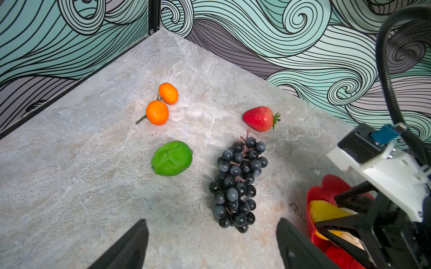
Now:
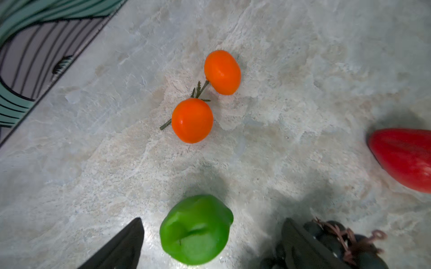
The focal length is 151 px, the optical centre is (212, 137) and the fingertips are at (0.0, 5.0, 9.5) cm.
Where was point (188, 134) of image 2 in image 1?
[157, 116]
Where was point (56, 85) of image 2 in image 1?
[49, 106]
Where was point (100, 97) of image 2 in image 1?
[88, 111]
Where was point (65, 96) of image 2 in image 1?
[58, 112]
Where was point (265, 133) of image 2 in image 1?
[197, 121]
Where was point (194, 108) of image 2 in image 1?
[158, 104]
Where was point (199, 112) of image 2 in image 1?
[161, 106]
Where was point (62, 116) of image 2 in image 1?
[56, 123]
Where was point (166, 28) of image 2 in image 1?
[130, 80]
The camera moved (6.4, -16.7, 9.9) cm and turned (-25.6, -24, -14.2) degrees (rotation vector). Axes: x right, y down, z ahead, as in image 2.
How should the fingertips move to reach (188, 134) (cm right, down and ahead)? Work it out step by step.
In image 1: (157, 116)
Lens distortion: small
Without the rotation = (157, 116) rotated by (25.6, 24, 14.2) degrees = (236, 33)
Parallax in y = 33 − 134 = -101 px
Pixels from centre = 33 − 137 = -104 px
Depth = (focal length × move down − pixels from centre × move ahead) ÷ parallax = (151 × (-16.7) − (-104) × 9.9) ÷ (-101) = (-2521.7 − (-1029.6)) ÷ (-101) = -1492.1 ÷ (-101) = 14.8 cm
Right of the camera = (x − centre x) × depth ÷ focal length = (188 − 212) × 14.8 ÷ 151 = -2.4 cm
Down from the camera = (y − centre y) × depth ÷ focal length = (134 − 137) × 14.8 ÷ 151 = -0.3 cm
Offset = (right, down, depth) − fingertips = (-2.4, -0.3, 14.8) − (0.0, 5.0, 9.5) = (-2.4, -5.3, 5.3) cm
Between the fingers? no
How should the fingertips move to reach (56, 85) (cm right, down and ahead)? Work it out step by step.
In image 1: (49, 106)
Lens distortion: small
Without the rotation = (49, 106) rotated by (25.6, 24, 14.2) degrees = (145, 13)
Parallax in x = 145 − 56 = 89 px
Pixels from centre = 145 − 212 = -67 px
Depth = (focal length × move right − pixels from centre × move ahead) ÷ parallax = (151 × 6.4 − (-67) × 9.9) ÷ 89 = (966.4 − (-663.3)) ÷ 89 = 1629.7 ÷ 89 = 18.3 cm
Right of the camera ≈ -19.0 cm
Down from the camera ≈ -6.0 cm
Offset = (right, down, depth) − fingertips = (-19.0, -6.0, 18.3) − (0.0, 5.0, 9.5) = (-19.0, -11.0, 8.8) cm
Between the fingers? no
